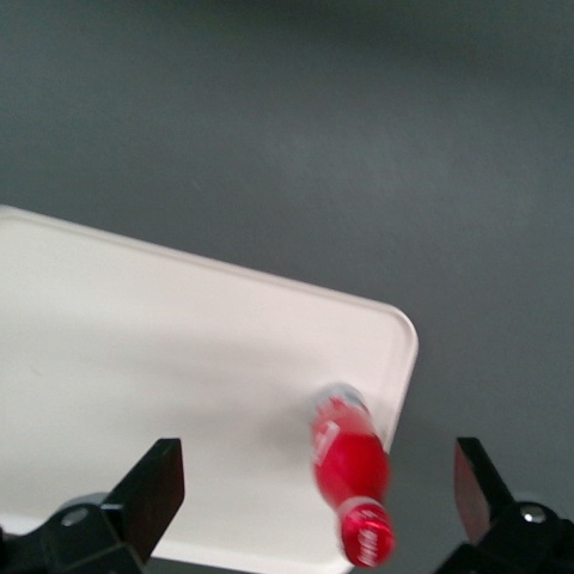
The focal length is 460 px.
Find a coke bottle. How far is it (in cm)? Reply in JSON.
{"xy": [349, 498], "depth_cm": 25.3}
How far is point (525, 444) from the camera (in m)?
0.43
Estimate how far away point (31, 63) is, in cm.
34.4
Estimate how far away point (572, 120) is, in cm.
40.3
